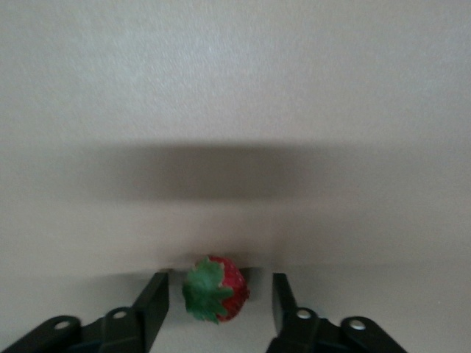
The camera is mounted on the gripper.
Side to side, the width of the strawberry is about 3.0 cm.
